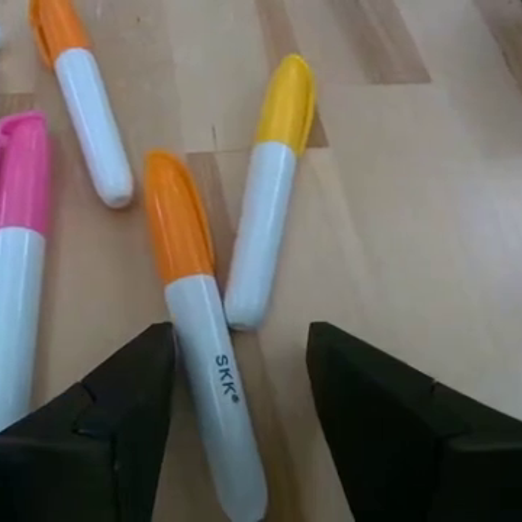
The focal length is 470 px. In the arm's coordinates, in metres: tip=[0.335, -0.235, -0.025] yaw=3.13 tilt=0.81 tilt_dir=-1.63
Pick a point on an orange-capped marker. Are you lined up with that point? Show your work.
Orange-capped marker: at (197, 319)
Where the gripper would land if lowered straight down: (245, 347)
Offset right in the picture ≈ -0.011 m
Offset up in the picture ≈ 0.001 m
Picture right, in the arm's axes = (cos(yaw), sin(yaw)) = (cos(3.13), sin(3.13)) = (-1.000, 0.012)
Picture up, in the arm's axes = (-sin(yaw), cos(yaw)) = (-0.012, -1.000)
Move = offset right × picture right + offset up × picture up = -0.011 × (-1.000, 0.012) + 0.001 × (-0.012, -1.000) = (0.011, -0.001) m
New position = tip + move = (0.335, -0.235) + (0.011, -0.001) = (0.346, -0.236) m
Distance to move = √(0.011² + (-0.001)²) = 0.011 m
Lined up (within 0.02 m)? 0.011 < 0.02, so yes
